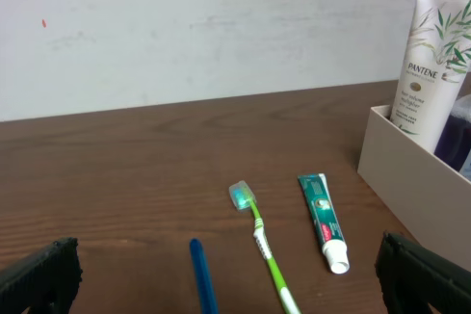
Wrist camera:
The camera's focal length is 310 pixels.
If a box is put right beside the white Pantene tube at (x=454, y=13) on its right-hand side in the picture, is it horizontally closer to the small toothpaste tube at (x=312, y=182) than the white Pantene tube at (x=454, y=13) is?

no

Were the wrist camera rolled upside down about its lens axis, would the white Pantene tube at (x=454, y=13) show up to the right or left of the small toothpaste tube at (x=312, y=182)?

left

After turning the picture upside down, would the small toothpaste tube at (x=312, y=182) end up nearer the bottom edge than the white Pantene tube at (x=454, y=13)?

no

